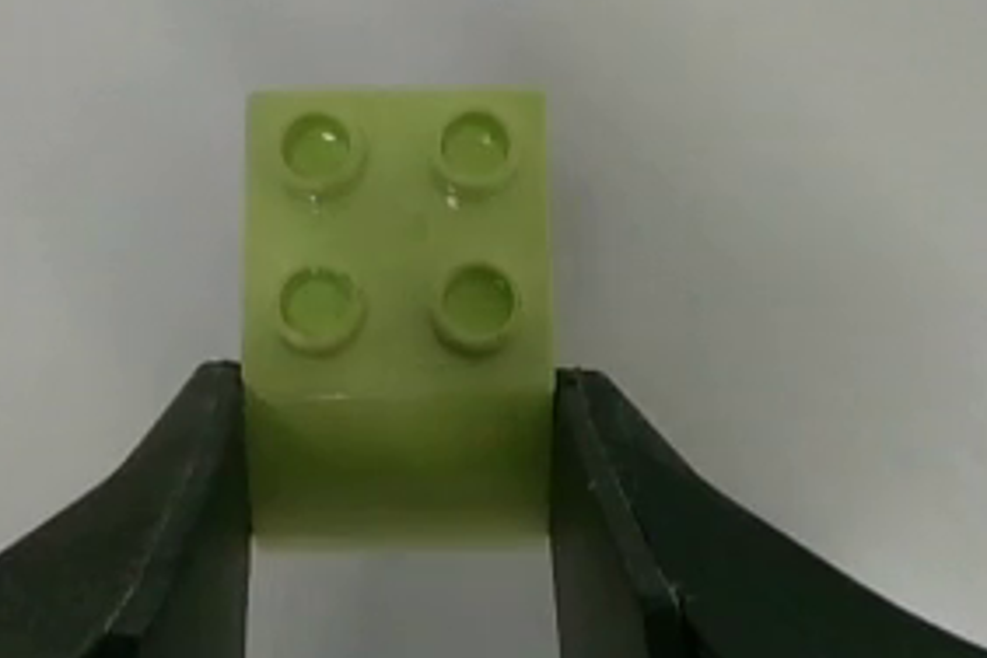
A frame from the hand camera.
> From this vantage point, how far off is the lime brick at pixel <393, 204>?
About 14 centimetres.
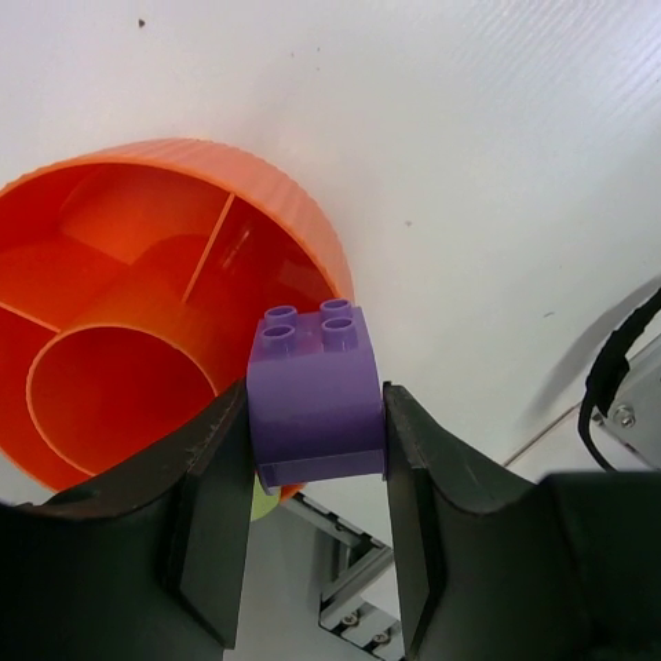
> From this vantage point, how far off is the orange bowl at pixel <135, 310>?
About 17 centimetres.
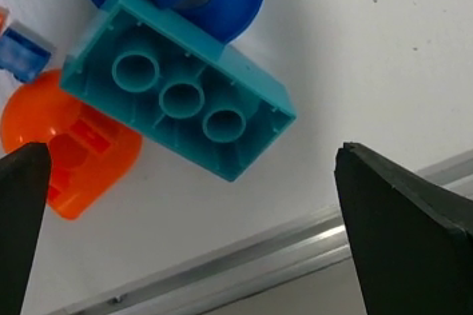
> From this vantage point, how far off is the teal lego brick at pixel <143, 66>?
About 15 centimetres.
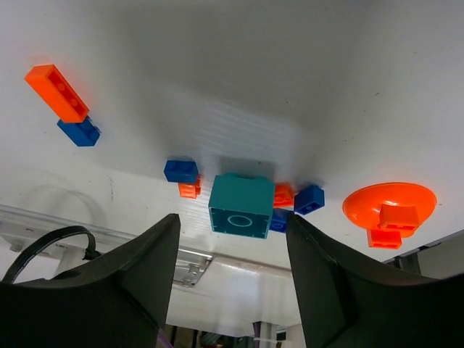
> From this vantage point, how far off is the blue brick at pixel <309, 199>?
About 15 centimetres.
